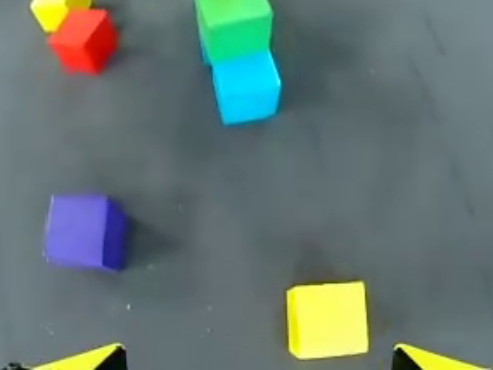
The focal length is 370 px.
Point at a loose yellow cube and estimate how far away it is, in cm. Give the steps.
Position in the image: (329, 318)
Opposite edges: (324, 284), (329, 357)
Size in pixels = √((329 - 324)² + (357 - 284)²) = 73 px
True size ≈ 3.0 cm
Distance = focal length × true size / size in pixels = 370 × 3.0 / 73 = 15.2 cm
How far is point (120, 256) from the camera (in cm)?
16.7
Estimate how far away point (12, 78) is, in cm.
19.2
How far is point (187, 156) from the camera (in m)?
0.188
